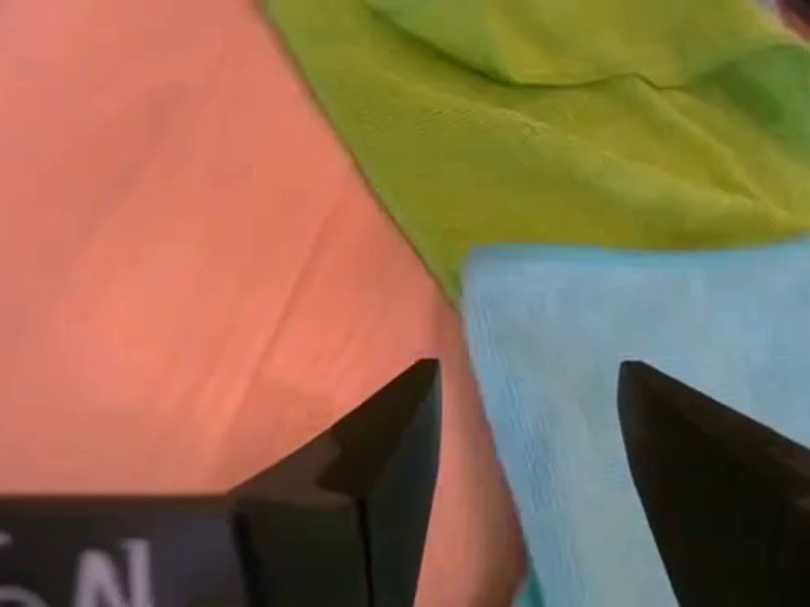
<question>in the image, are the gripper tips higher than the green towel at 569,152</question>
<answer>no</answer>
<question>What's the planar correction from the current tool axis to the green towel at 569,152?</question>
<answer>right: 2.6cm, up: 3.7cm</answer>
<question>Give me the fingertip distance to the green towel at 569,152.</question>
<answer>12.8cm</answer>
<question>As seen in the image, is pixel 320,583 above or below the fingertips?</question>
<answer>below</answer>
